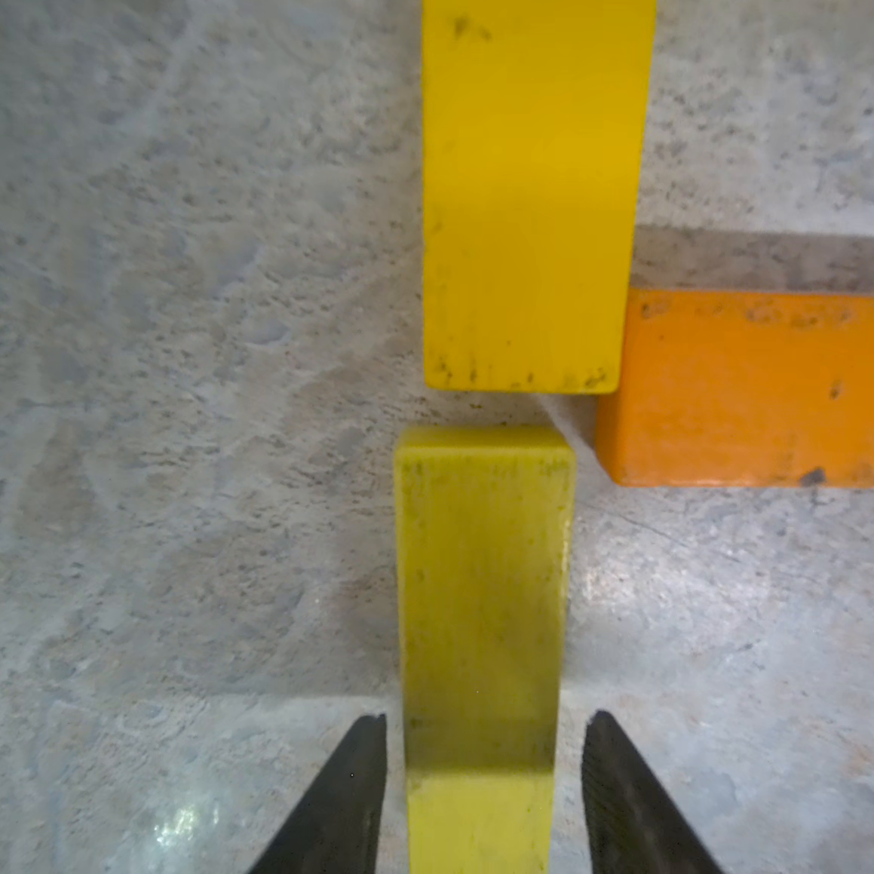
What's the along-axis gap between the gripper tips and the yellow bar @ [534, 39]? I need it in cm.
1.3 cm
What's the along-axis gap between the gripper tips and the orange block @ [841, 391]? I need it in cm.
0.9 cm
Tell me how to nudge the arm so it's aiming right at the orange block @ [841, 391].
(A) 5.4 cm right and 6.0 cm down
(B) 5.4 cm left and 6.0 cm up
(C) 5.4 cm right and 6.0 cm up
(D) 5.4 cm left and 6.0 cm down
(C)
